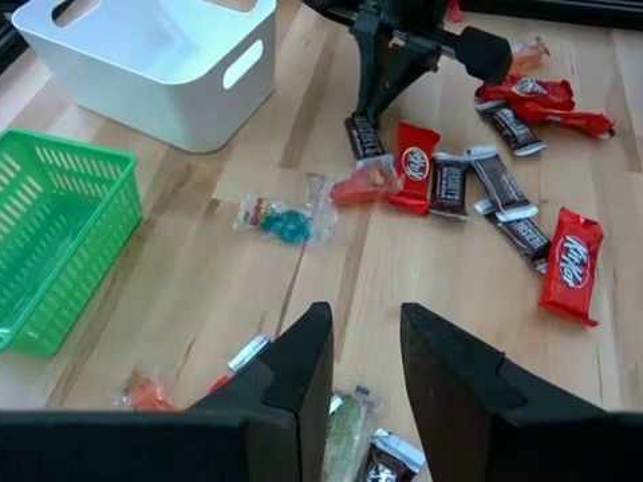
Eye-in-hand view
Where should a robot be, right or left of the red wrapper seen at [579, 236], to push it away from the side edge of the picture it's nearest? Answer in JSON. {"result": "right"}
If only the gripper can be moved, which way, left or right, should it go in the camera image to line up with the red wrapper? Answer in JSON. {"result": "right"}
